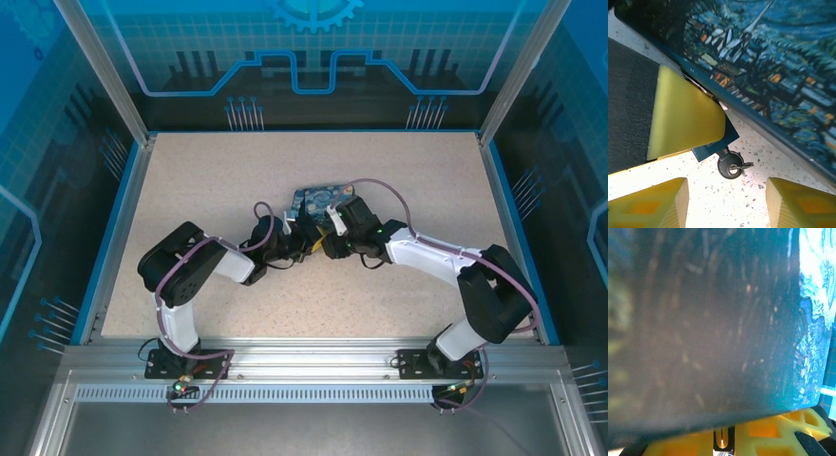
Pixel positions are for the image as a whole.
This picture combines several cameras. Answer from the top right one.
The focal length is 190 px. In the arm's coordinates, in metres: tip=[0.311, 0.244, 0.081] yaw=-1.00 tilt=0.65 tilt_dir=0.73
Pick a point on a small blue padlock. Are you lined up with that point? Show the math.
Small blue padlock: pixel (714, 144)
Going straight down, the gripper lands at: (737, 171)
Offset right in the image ≈ -0.006 m
Offset up in the image ≈ 0.020 m
Image right, in the arm's axes = (cos(yaw), sin(yaw)) = (cos(-1.00), sin(-1.00)) = (0.540, -0.841)
Image up, in the arm's axes = (-sin(yaw), cos(yaw)) = (0.841, 0.540)
Move = offset right · image right + offset up · image up = -0.006 · (0.540, -0.841) + 0.020 · (0.841, 0.540) = (0.014, 0.016) m
Target = tip + move = (0.311, 0.244) + (0.014, 0.016) = (0.325, 0.260) m
Distance to move = √(0.014² + 0.016²) = 0.021 m
Lined up (within 0.02 m)? 0.021 ≥ 0.02, so no
